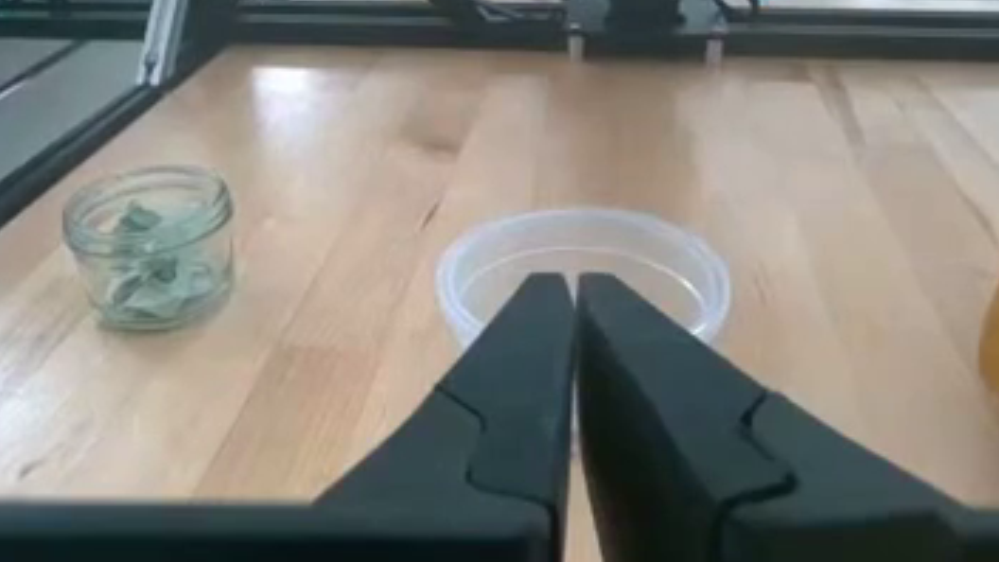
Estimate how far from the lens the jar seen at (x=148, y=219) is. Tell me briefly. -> 42.1 cm or so.
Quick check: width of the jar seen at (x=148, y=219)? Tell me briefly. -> 6.6 cm, roughly.
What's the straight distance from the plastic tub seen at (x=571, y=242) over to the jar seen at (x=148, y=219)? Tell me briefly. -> Estimated: 19.5 cm.
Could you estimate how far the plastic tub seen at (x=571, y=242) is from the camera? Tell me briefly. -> It's 37.8 cm away.
